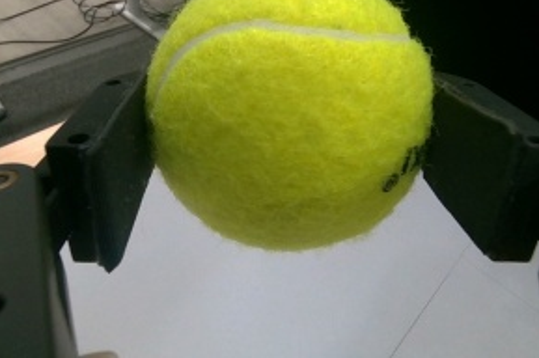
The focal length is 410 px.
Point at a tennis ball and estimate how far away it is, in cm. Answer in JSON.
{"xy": [290, 71], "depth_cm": 8.0}
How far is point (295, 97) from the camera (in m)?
0.081
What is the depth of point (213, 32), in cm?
8.6
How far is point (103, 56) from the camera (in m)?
1.760
